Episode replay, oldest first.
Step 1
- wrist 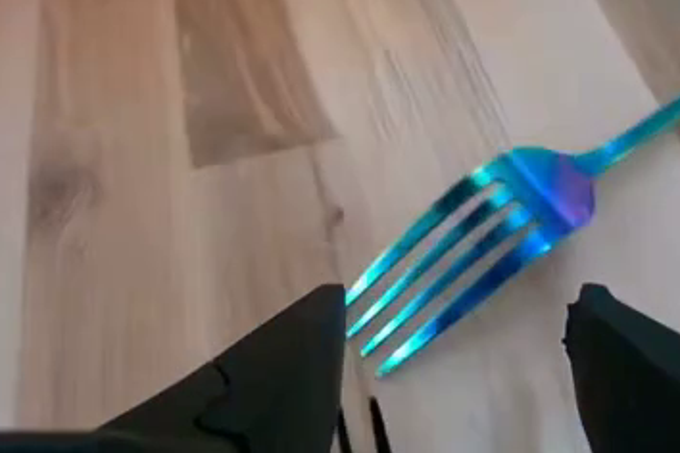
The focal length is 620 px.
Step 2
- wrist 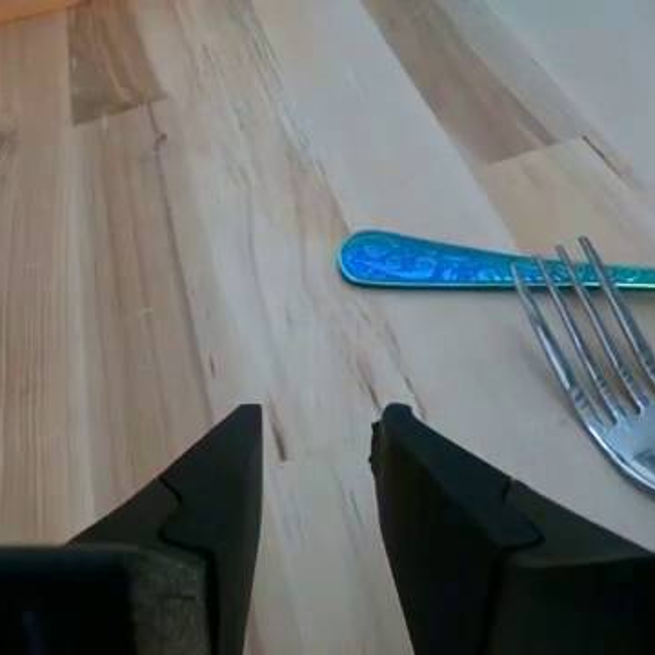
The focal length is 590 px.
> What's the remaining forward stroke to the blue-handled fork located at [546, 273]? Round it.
2 inches.
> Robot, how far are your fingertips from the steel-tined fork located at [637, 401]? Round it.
3 inches.
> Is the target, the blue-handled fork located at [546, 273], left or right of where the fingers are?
Right.
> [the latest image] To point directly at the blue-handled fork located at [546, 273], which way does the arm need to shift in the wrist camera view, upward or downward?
Up.
